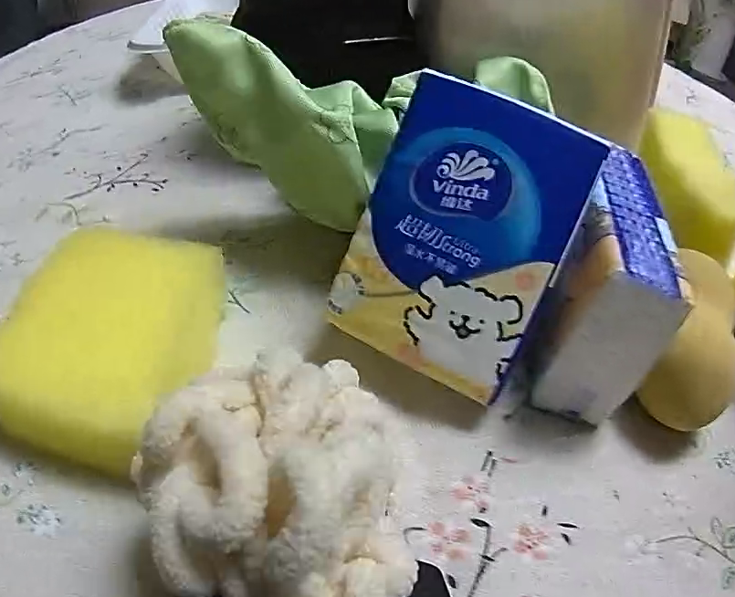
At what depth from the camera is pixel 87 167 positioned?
244mm

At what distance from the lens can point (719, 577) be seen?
114 millimetres

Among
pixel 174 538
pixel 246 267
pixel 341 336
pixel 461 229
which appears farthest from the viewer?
pixel 246 267

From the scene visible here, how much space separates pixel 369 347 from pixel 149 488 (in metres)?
0.088

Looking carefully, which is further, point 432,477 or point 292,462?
point 432,477

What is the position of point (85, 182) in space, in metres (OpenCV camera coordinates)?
(-0.128, -0.058, 0.234)

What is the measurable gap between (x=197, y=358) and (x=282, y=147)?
6.7cm

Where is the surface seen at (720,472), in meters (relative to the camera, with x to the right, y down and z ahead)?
(0.108, 0.047, 0.139)

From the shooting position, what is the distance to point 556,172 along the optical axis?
12.8 centimetres

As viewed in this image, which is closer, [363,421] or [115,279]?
[363,421]

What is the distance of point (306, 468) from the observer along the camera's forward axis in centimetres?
7.6

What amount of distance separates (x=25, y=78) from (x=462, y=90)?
0.369 meters

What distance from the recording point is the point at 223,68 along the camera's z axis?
157 millimetres

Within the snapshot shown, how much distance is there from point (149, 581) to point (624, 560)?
0.114 m

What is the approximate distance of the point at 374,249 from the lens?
14.1 centimetres

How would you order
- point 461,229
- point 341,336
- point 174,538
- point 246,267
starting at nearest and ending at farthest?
point 174,538, point 461,229, point 341,336, point 246,267

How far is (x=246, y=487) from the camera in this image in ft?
0.249

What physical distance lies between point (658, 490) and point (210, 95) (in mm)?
175

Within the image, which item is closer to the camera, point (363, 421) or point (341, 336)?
point (363, 421)

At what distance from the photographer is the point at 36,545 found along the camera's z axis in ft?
0.349

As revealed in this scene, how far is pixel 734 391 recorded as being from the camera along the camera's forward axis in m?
0.134

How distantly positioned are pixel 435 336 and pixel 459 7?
13.2cm

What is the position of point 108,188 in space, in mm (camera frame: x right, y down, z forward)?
(-113, -52, 228)
